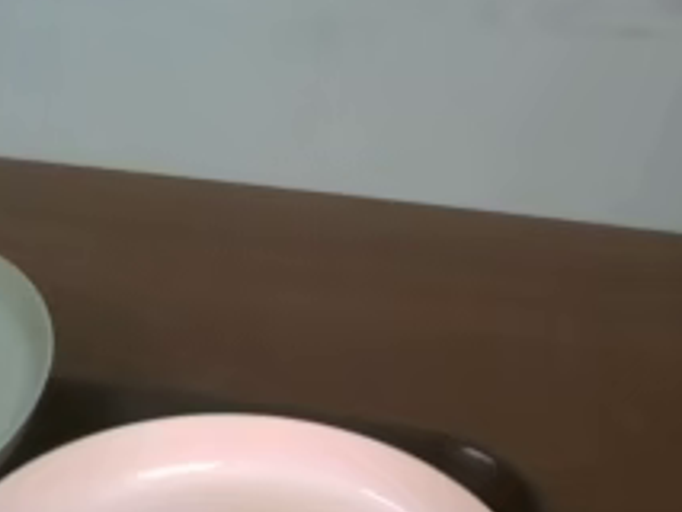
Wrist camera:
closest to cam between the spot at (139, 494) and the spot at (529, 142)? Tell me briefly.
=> The spot at (139, 494).
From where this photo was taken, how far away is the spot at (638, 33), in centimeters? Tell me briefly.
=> Estimated at 57.9 cm.
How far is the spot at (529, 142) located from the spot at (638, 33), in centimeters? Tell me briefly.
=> 8.2 cm or so.
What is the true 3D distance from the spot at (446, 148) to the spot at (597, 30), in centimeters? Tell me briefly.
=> 10.5 cm
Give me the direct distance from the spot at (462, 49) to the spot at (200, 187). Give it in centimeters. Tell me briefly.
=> Roughly 17.3 cm in a straight line.
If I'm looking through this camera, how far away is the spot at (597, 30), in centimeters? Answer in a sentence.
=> It's 58.0 cm away.
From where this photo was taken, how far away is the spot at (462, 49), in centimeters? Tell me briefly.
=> 59.1 cm.
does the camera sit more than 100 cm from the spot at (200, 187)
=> No.
